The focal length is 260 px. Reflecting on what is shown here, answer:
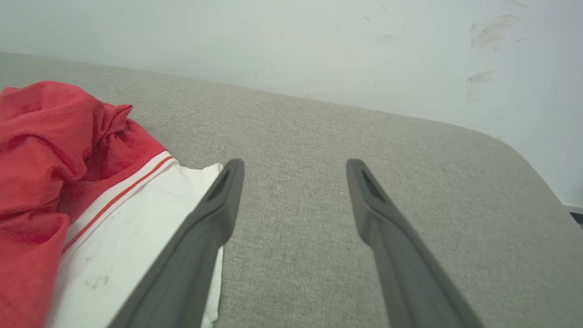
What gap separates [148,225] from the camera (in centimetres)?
20.2

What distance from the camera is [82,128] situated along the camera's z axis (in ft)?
0.66

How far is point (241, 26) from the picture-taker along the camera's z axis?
0.53m

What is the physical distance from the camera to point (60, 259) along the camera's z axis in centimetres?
18.0

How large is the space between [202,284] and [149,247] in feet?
0.48

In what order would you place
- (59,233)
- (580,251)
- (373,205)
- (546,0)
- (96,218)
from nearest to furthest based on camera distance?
(373,205)
(59,233)
(96,218)
(580,251)
(546,0)

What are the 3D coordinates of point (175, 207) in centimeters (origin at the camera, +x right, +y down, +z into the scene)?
(-9.5, 3.6, 21.4)

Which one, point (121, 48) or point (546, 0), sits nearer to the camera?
point (546, 0)

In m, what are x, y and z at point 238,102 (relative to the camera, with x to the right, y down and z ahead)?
(-0.077, -0.089, 0.370)

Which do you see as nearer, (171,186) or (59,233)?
(59,233)

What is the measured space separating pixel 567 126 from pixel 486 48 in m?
0.29

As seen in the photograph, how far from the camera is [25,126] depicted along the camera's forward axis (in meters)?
0.18

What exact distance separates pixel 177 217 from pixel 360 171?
16.7 cm

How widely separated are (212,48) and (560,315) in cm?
66.0

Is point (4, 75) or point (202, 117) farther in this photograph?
point (4, 75)

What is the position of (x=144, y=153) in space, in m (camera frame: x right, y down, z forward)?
(-0.139, -0.010, 0.243)

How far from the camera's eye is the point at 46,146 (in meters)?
0.18

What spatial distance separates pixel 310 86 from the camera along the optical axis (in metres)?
0.59

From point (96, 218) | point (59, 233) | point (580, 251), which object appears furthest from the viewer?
point (580, 251)

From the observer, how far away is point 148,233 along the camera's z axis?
0.647 feet

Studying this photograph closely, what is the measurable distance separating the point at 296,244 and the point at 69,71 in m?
0.46

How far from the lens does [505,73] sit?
50.8cm

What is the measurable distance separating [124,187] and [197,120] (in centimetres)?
12.7
